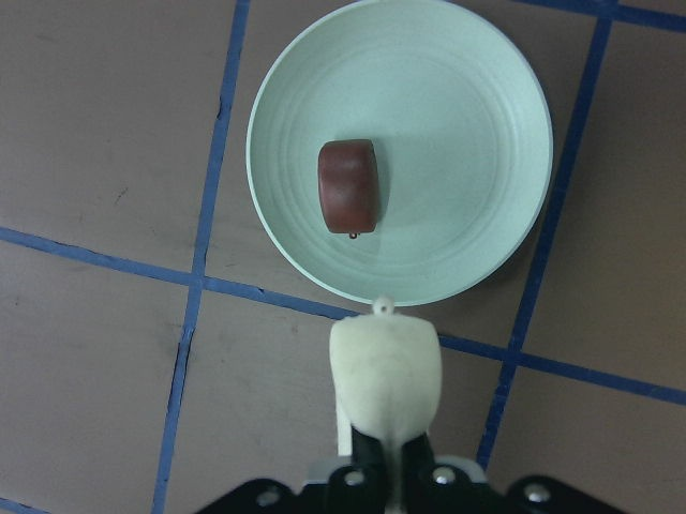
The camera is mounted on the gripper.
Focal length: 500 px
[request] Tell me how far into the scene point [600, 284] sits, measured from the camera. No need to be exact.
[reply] Approx. 0.34 metres.
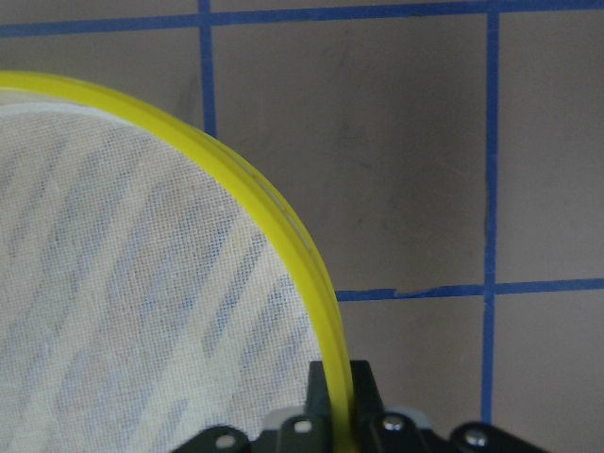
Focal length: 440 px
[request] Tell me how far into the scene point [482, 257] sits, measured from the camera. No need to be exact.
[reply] Approx. 0.38 metres.
